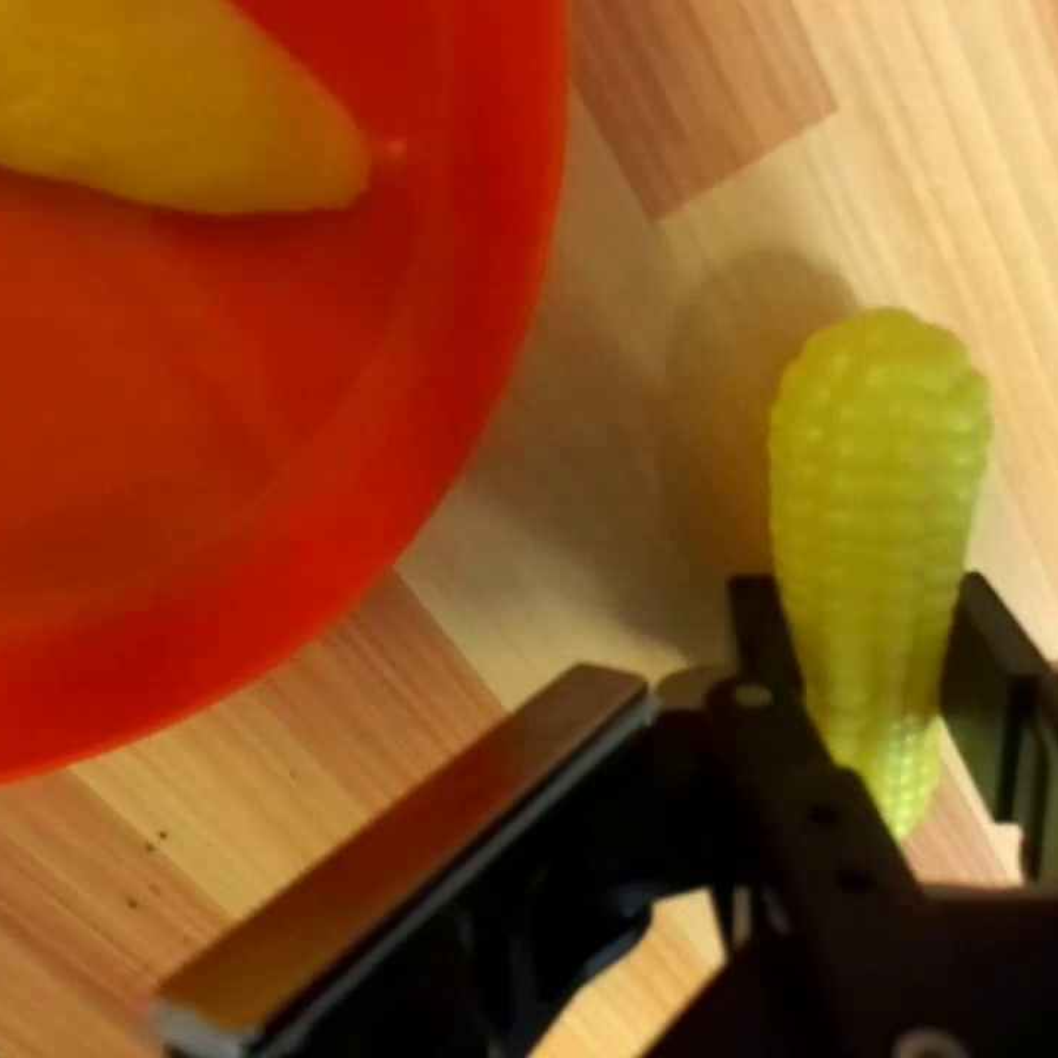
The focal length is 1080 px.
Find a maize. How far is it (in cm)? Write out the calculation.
Position in the image: (880, 487)
Edge pixels: (771, 554), (960, 585)
Apparent span = sqrt((960 - 771)^2 + (585 - 554)^2) = 192 px
Real span: about 2.6 cm
Depth = focal length * real span / apparent span = 1080 * 2.6 / 192 = 14.6 cm
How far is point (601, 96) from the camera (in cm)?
14.3
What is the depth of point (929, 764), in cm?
16.8
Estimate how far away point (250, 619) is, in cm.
14.1
